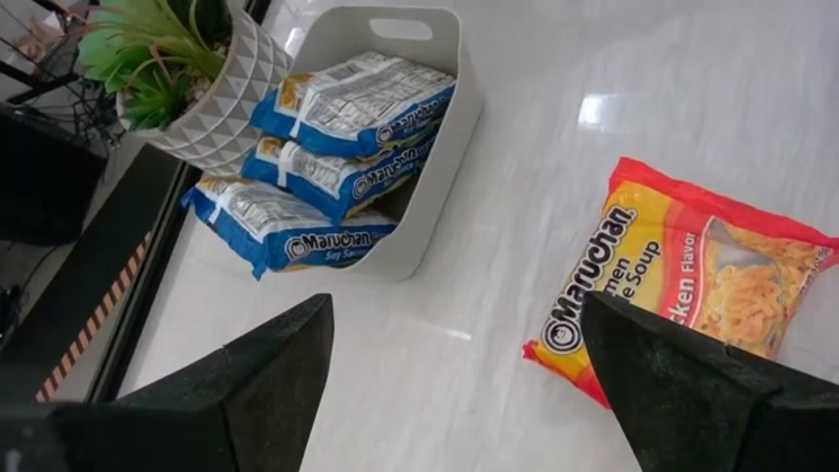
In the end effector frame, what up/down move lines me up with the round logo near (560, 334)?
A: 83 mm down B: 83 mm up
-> A
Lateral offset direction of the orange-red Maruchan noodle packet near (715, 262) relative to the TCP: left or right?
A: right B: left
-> A
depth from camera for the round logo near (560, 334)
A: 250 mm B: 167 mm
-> A
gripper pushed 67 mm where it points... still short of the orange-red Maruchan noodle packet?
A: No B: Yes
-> B
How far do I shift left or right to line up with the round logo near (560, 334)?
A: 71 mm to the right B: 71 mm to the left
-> A
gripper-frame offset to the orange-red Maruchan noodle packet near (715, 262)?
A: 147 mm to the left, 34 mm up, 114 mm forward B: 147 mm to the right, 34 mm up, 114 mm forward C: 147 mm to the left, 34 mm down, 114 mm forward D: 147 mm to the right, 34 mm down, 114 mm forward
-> D
